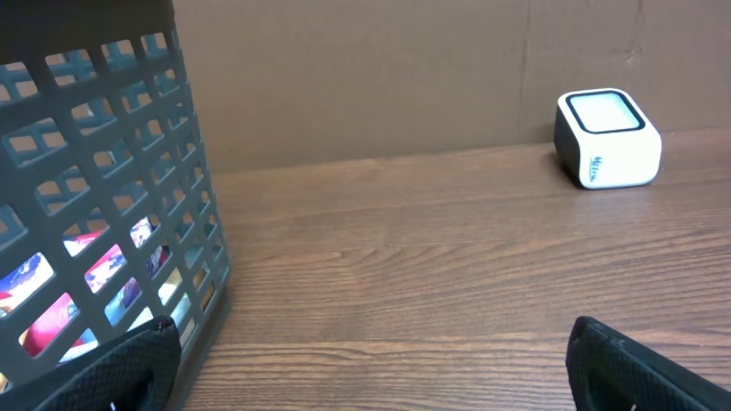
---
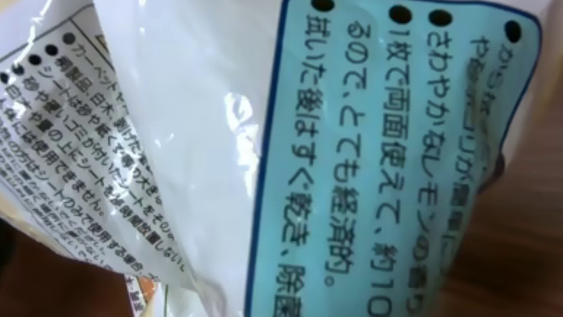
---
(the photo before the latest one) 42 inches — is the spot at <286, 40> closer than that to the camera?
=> Yes.
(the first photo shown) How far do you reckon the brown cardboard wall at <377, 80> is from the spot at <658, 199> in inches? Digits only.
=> 15.9
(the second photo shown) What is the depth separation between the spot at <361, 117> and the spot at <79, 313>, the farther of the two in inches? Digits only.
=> 15.9
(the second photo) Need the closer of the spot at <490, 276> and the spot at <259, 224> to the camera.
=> spot at <259, 224>
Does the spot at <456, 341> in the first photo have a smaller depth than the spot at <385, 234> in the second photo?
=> No.
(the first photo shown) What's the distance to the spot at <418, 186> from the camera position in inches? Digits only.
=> 20.7
